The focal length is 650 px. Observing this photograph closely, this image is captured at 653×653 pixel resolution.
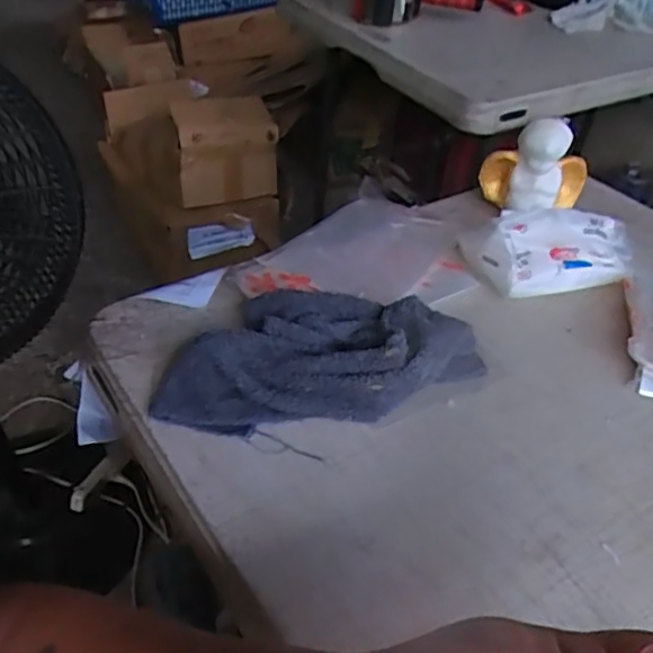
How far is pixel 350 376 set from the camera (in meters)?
0.430

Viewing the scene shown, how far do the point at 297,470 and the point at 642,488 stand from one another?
22.2 cm

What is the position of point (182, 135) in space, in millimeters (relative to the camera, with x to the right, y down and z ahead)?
(-336, -447, 1514)

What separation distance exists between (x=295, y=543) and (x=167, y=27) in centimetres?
195.3

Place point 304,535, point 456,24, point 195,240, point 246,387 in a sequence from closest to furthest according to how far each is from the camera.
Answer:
point 304,535
point 246,387
point 456,24
point 195,240

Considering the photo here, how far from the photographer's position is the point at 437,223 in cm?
61.6

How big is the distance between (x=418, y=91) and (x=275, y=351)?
0.670m

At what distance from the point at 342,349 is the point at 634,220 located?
1.374 feet

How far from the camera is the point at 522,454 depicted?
0.428m

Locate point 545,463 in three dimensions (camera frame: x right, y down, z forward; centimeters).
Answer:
(14.3, 9.0, 42.3)

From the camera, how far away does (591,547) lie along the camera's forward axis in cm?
37.9

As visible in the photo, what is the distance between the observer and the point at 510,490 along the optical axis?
404 millimetres

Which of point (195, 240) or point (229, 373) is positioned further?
point (195, 240)

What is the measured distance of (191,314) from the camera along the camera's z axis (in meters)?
0.508

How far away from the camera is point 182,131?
4.978ft

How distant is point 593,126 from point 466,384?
68.47 inches

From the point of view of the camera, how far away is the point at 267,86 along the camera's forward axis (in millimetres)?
1854

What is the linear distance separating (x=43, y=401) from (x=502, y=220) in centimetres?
117.3

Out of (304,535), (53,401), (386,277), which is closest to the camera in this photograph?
(304,535)

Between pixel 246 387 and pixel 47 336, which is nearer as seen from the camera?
pixel 246 387

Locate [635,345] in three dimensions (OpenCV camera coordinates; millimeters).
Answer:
(233, 14, 486)

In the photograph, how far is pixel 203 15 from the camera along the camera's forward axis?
6.458ft
